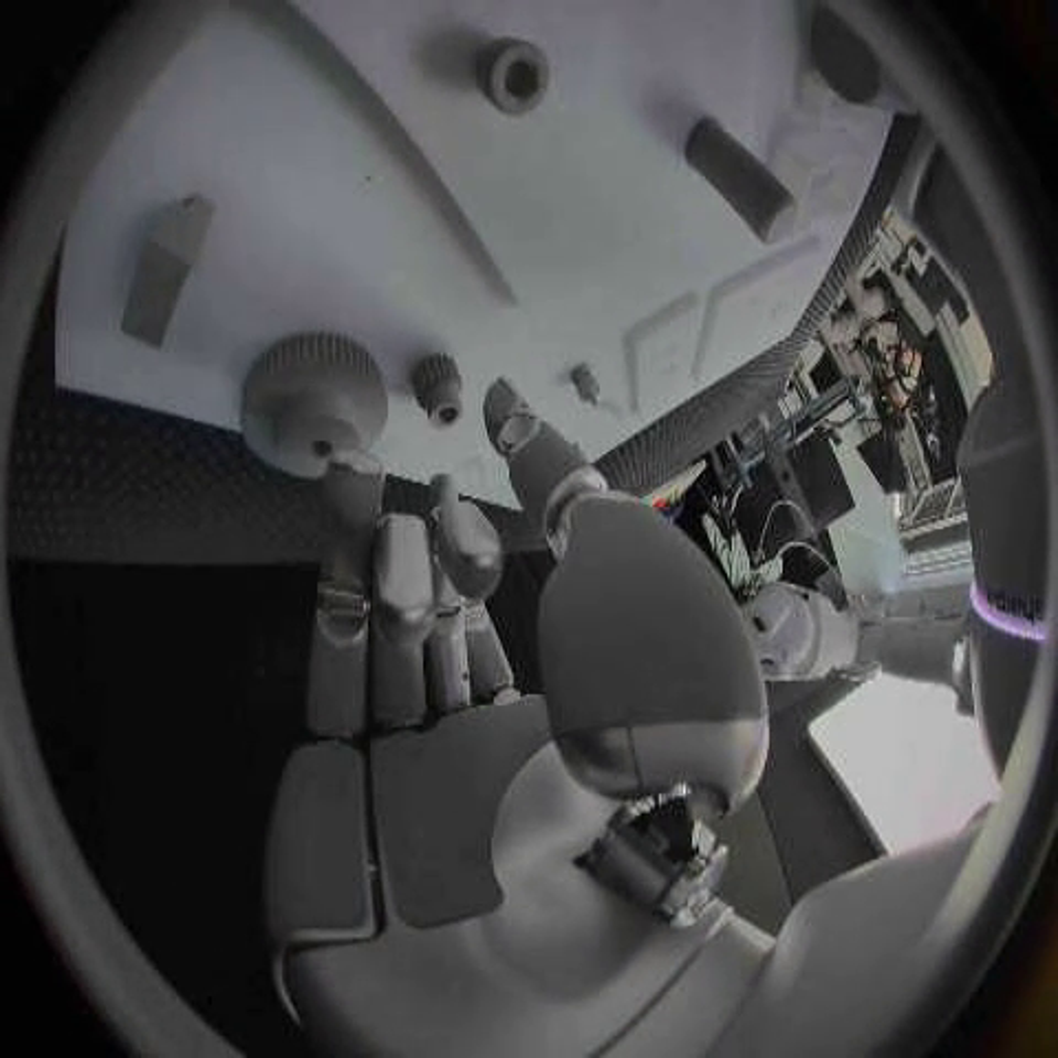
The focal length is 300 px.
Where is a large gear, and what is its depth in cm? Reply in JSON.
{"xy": [316, 395], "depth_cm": 8.5}
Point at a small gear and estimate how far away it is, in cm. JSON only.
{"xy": [437, 386], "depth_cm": 11.5}
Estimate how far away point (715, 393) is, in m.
0.32
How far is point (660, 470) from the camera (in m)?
0.57
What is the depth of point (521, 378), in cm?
15.7
